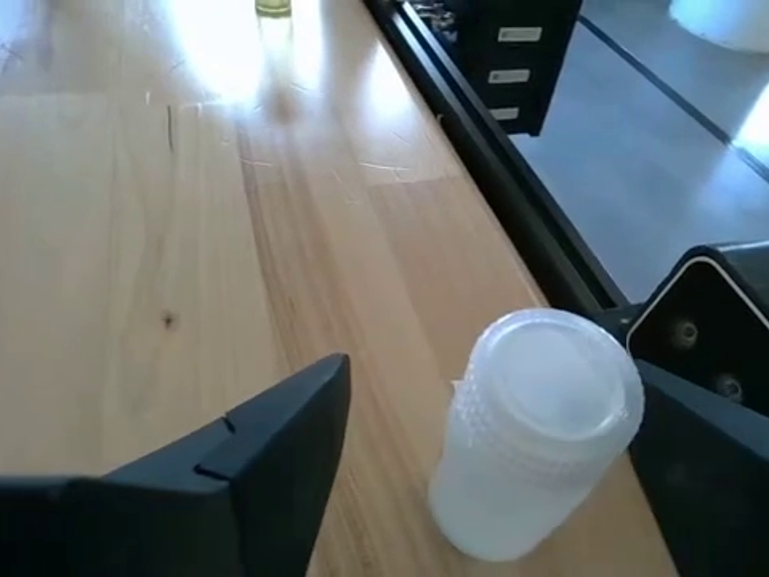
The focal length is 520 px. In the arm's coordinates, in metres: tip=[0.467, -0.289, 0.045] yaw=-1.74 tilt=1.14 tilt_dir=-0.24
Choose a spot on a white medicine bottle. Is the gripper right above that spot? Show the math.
White medicine bottle: pixel (539, 433)
Spot straight below the gripper: (486, 384)
Offset right in the image ≈ 0.005 m
Offset up in the image ≈ -0.018 m
Image right, in the arm's axes = (cos(yaw), sin(yaw)) = (cos(-1.74), sin(-1.74)) = (-0.168, -0.986)
Image up, in the arm's axes = (-sin(yaw), cos(yaw)) = (0.986, -0.168)
Move = offset right · image right + offset up · image up = 0.005 · (-0.168, -0.986) + (-0.018) · (0.986, -0.168) = (-0.019, -0.002) m
New position = tip + move = (0.467, -0.289) + (-0.019, -0.002) = (0.448, -0.291) m
Distance to move = √((-0.019)² + (-0.002)²) = 0.019 m
Lined up (within 0.02 m)? 0.019 < 0.02, so yes
